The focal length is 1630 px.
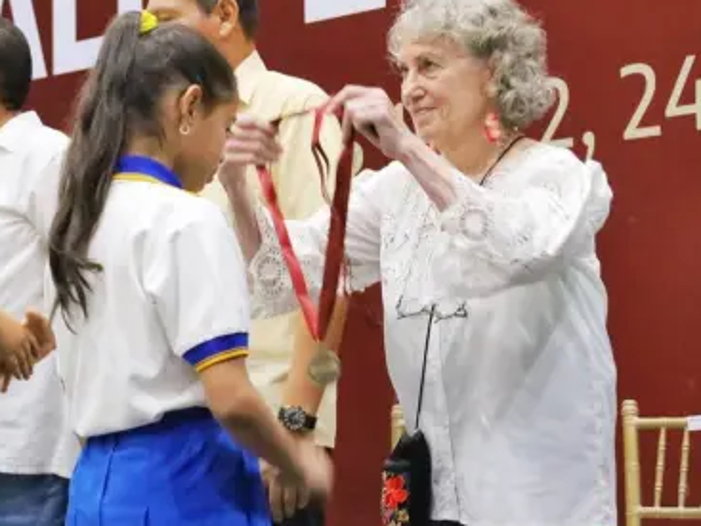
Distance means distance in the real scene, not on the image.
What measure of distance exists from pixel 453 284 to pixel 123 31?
0.66 meters

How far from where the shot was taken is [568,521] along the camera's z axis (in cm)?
253

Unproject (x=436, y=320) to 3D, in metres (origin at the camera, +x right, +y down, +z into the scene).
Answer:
(0.14, 0.09, 2.63)

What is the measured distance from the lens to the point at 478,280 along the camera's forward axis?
2564 millimetres

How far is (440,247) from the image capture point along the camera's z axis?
8.70 ft

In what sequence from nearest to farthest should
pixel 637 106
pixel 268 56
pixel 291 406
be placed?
pixel 291 406 → pixel 637 106 → pixel 268 56

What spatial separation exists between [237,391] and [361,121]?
526 mm

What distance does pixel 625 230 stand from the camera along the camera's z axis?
13.0 ft

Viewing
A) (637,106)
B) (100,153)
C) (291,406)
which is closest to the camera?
(100,153)

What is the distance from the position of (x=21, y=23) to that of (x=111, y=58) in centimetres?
305

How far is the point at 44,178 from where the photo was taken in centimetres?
341

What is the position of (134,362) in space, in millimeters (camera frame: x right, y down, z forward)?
(-297, 137, 2257)

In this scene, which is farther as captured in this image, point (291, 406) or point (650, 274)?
point (650, 274)

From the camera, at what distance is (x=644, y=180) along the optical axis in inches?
154

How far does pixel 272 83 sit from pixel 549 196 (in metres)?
0.93

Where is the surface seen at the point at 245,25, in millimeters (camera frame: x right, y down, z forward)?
(-221, -498, 3432)

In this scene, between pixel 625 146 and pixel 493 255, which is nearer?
pixel 493 255

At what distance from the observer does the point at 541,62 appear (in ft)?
9.19

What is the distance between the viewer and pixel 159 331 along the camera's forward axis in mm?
2258

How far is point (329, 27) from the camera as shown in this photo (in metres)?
4.55

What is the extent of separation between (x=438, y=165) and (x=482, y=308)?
0.83 feet

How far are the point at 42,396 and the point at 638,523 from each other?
4.36ft

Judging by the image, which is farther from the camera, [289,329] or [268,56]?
[268,56]
